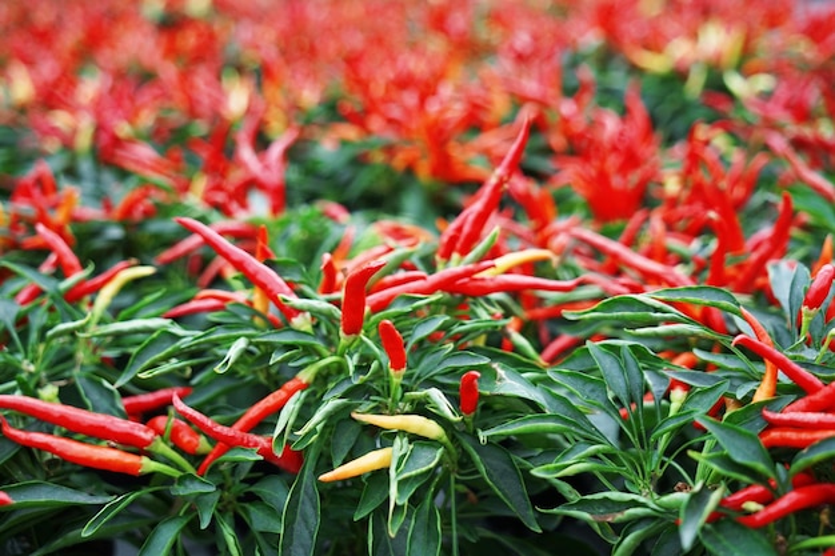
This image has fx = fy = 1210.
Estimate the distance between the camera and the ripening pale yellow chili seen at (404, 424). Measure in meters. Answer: 0.460 m.
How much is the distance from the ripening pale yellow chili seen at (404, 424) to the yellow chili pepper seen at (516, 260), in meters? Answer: 0.118 m.
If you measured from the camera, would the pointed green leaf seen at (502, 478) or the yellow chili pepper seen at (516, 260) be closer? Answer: The pointed green leaf.
